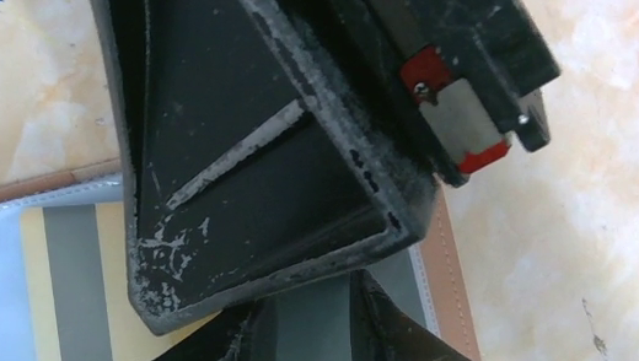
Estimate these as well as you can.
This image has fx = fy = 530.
Tell me how far into the scene the credit card located at 78,280 sits, measured from the camera.
A. 28.1 cm
B. 13.5 cm
B
Compute the depth of the surface at 173,43 in camera coordinates.
A. 31.1 cm
B. 5.4 cm
C. 9.6 cm
D. 17.3 cm
C
Of the surface at 203,14 and the surface at 402,300, which is a longer way from the camera?
A. the surface at 402,300
B. the surface at 203,14
A
So how far is the credit card located at 78,280 from the surface at 70,319 (centimetres)?
1.0 cm
what depth is the surface at 70,319 at
A. 13.4 cm
B. 26.7 cm
A
what depth is the surface at 76,125 at
A. 14.5 cm
B. 21.1 cm
C. 30.6 cm
A
Work out how far the surface at 76,125 is from the surface at 203,14.
A. 7.2 cm
B. 4.7 cm
A
